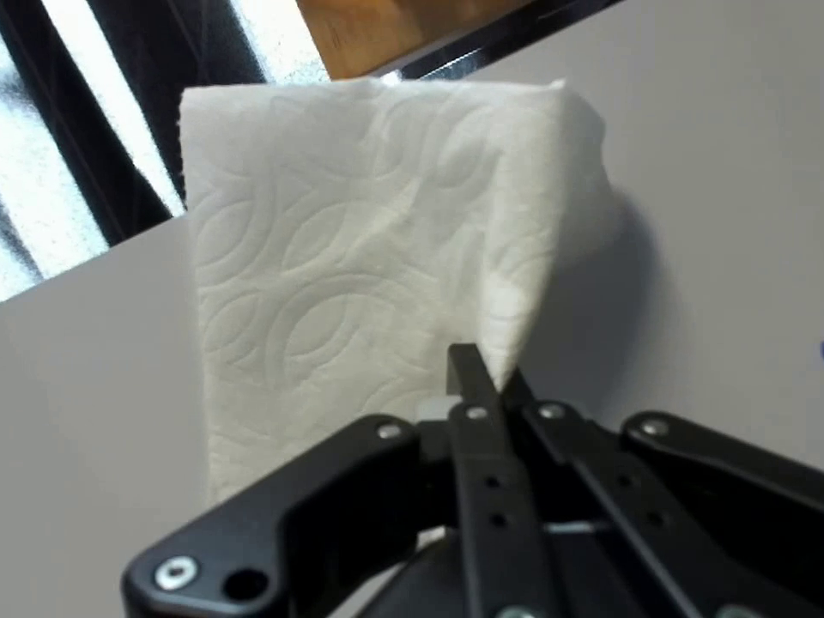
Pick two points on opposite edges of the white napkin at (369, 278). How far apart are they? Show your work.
Real size ~ 9.0 cm
Edges: (197, 294), (551, 263)
Apparent size = sqrt((551 - 197)**2 + (294 - 263)**2) = 355 px
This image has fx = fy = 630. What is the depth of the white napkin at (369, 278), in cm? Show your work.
Distance = focal length * real size / apparent size = 630 * 9.0 / 355 = 16.0 cm
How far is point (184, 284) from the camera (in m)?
0.191
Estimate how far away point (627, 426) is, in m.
0.126
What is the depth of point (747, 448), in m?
0.114
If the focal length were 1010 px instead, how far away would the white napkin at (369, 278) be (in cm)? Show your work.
Distance = focal length * real size / apparent size = 1010 * 9.0 / 355 = 25.6 cm
